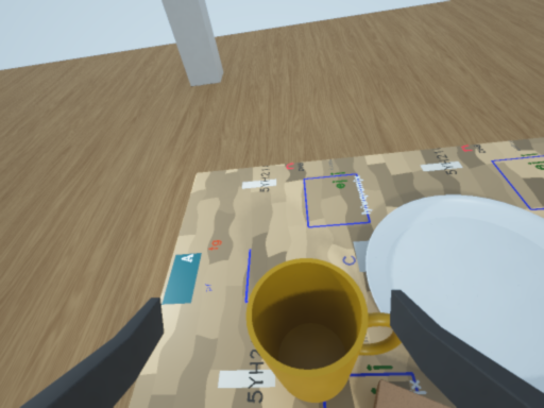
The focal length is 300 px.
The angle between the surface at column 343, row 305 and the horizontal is 87 deg.
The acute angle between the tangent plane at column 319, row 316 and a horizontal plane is 86 deg.
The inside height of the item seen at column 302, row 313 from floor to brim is 11.0 cm.
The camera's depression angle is 46 deg.
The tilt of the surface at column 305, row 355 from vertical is 90 deg.
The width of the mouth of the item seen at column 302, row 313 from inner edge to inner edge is 8.0 cm.
